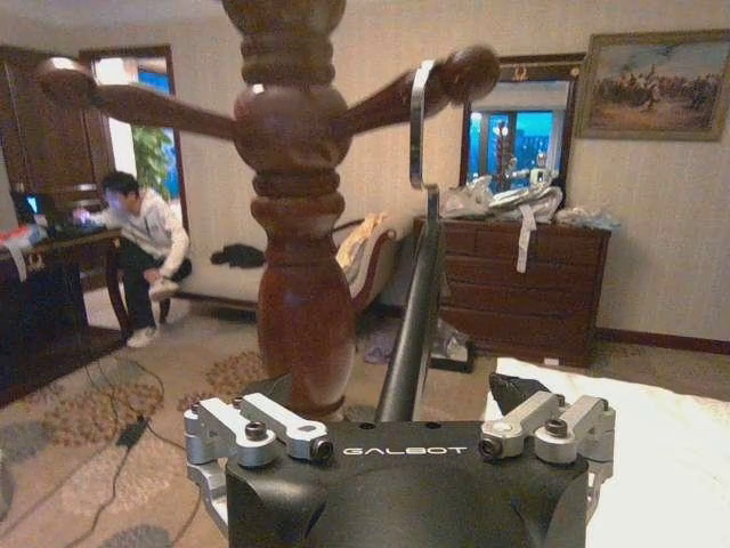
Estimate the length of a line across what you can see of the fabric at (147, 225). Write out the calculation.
Actual span ~ 34.3 cm
Endpoints: (134, 242), (165, 202)
Apparent span = sqrt((165 - 134)**2 + (242 - 202)**2) = 51 px
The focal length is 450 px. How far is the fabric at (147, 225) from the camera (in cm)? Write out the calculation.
Distance from the camera = focal length * actual span / apparent span = 450 * 34.3 / 51 = 302.6 cm
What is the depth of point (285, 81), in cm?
31.2
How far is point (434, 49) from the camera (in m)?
3.12
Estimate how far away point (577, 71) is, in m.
2.86
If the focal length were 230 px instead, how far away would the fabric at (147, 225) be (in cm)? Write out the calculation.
Distance from the camera = focal length * actual span / apparent span = 230 * 34.3 / 51 = 154.7 cm
